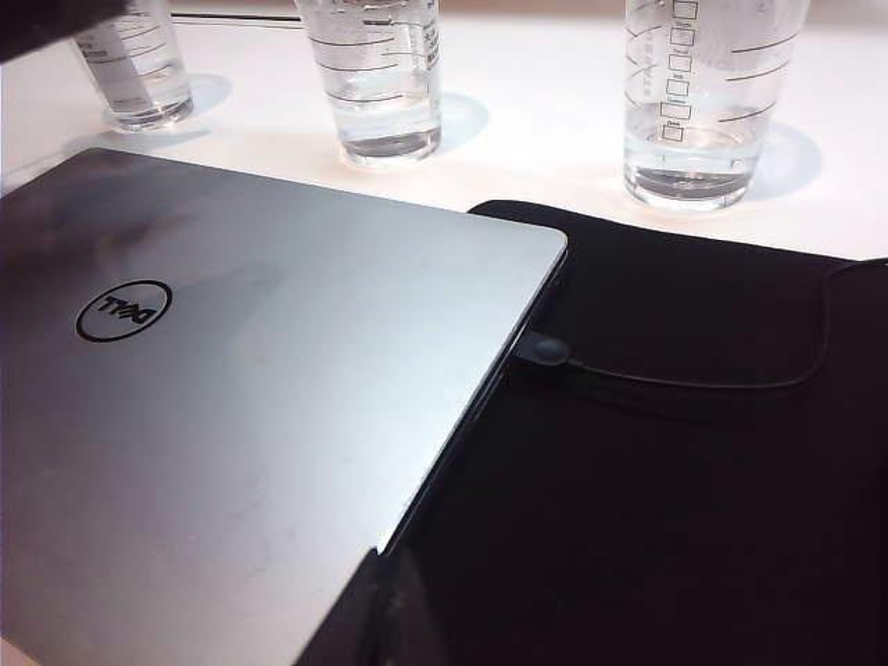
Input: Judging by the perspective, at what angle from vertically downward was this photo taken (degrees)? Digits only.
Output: 47
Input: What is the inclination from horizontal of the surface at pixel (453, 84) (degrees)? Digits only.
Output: 0
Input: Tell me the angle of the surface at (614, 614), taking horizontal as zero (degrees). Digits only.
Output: 0
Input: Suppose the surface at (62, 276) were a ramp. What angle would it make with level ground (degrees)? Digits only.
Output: 1
